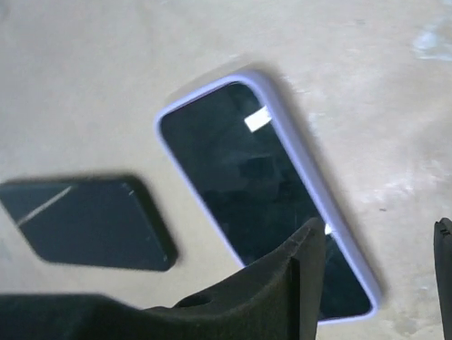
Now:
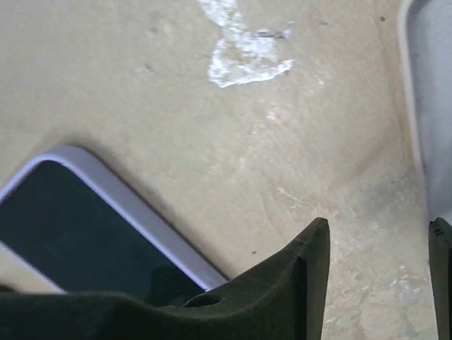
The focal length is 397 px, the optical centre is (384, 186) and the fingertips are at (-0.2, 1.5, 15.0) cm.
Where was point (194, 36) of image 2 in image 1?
[416, 7]
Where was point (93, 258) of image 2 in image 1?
[240, 175]
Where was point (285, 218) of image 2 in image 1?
[425, 187]
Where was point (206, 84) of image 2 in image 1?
[408, 52]
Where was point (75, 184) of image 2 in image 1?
[253, 108]
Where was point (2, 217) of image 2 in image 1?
[175, 117]
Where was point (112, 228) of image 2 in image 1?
[270, 155]
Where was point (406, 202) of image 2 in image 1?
out of view
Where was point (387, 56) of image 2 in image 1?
out of view
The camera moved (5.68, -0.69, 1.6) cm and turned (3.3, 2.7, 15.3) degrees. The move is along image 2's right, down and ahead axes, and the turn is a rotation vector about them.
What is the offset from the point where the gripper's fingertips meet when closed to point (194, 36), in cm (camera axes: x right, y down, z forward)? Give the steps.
Match in image 1: (416, 7)
Lens distortion: small
With the camera's turn undone = (416, 7) rotated by (-3.3, -2.7, -15.3) degrees = (353, 34)
Parallax in x = 353 − 194 = 159 px
Pixels from centre = 353 − 384 = -31 px
Depth = (focal length × move right − pixels from centre × move ahead) ÷ parallax = (397 × 5.68 − (-31) × 1.6) ÷ 159 = (2254.96 − (-49.6)) ÷ 159 = 2304.56 ÷ 159 = 14.5 cm
Right of the camera = (x − centre x) × depth ÷ focal length = (194 − 384) × 14.5 ÷ 397 = -6.9 cm
Down from the camera = (y − centre y) × depth ÷ focal length = (36 − 186) × 14.5 ÷ 397 = -5.5 cm
From the fingertips = (right, down, depth) − fingertips = (-6.9, -5.5, 14.5) − (-0.2, 1.5, 15.0) = (-6.7, -7.0, -0.5) cm
Would closing now pinch that exact spot? no
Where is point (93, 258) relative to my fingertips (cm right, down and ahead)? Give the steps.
Match in image 1: (240, 175)
Lens distortion: small
With the camera's turn undone = (240, 175) rotated by (-3.3, -2.7, -15.3) degrees = (224, 239)
Parallax in x = 224 − 93 = 131 px
Pixels from centre = 224 − 384 = -160 px
Depth = (focal length × move right − pixels from centre × move ahead) ÷ parallax = (397 × 5.68 − (-160) × 1.6) ÷ 131 = (2254.96 − (-256)) ÷ 131 = 2510.96 ÷ 131 = 19.2 cm
Right of the camera ≈ -14.3 cm
Down from the camera ≈ 3.5 cm
From the fingertips = (right, down, depth) − fingertips = (-14.3, 3.5, 19.2) − (-0.2, 1.5, 15.0) = (-14.1, 2.0, 4.2) cm
Would closing now pinch that exact spot? no
